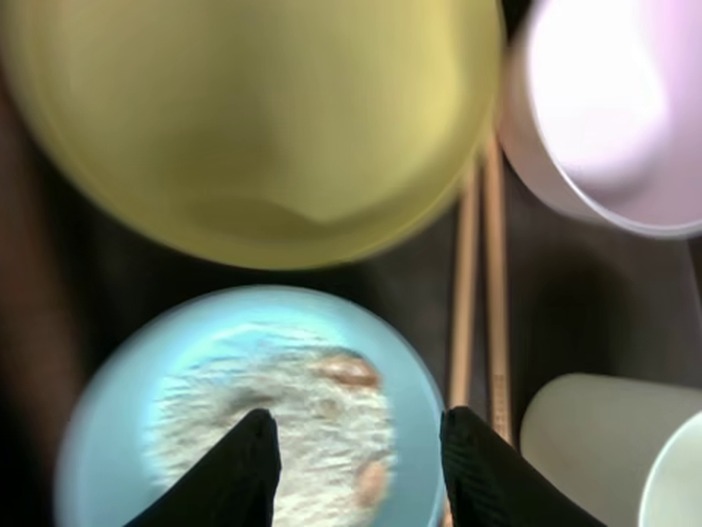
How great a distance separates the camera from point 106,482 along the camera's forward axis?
0.550 ft

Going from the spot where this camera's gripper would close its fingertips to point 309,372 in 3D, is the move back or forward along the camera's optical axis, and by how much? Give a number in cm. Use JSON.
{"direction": "forward", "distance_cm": 8.9}

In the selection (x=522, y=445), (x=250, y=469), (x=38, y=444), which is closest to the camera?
(x=250, y=469)

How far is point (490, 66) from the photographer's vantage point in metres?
0.19

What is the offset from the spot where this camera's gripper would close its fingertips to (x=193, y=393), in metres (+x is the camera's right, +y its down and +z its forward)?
(-0.059, 0.015, 0.083)

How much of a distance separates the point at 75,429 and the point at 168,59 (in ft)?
0.49

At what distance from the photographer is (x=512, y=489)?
0.199 ft

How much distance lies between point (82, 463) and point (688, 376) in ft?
0.90

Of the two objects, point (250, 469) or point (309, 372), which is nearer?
point (250, 469)

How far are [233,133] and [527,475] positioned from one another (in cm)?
16.9

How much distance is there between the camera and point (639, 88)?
0.23m

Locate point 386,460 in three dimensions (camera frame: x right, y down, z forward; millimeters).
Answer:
(14, 78, 187)

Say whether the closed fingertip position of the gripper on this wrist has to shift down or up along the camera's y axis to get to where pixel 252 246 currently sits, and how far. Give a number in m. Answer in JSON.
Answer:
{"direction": "up", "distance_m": 0.041}

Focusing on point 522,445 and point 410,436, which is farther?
point 522,445

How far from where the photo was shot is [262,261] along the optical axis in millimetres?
185

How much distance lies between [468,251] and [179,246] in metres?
0.12

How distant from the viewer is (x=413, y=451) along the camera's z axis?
0.613 ft

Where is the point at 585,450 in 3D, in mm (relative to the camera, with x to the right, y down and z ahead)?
(86, 68, 172)

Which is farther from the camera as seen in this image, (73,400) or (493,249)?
(493,249)

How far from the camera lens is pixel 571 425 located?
18.7 centimetres

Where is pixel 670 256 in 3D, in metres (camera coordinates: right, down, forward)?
(0.161, -0.003, 0.236)

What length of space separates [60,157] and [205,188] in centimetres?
5.2

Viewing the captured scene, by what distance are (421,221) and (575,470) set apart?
0.11 m

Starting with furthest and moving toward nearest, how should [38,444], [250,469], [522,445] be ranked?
[522,445]
[38,444]
[250,469]

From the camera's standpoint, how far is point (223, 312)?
7.00 inches

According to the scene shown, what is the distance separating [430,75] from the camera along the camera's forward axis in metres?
0.20

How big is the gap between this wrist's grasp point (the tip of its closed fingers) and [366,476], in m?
0.10
